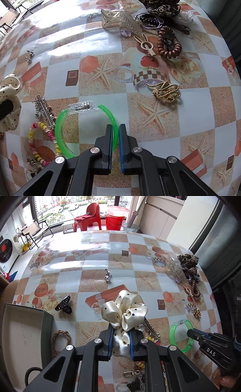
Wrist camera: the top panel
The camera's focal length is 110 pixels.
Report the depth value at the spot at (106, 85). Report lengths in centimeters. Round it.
Around 15 cm.
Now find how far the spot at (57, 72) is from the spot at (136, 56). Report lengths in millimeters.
The distance is about 129 mm.
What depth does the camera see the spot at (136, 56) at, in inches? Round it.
The depth is 6 in.
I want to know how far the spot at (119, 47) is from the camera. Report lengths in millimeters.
Around 166 mm.
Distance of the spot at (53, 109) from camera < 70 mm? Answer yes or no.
no
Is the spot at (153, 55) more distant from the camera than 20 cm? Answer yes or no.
no
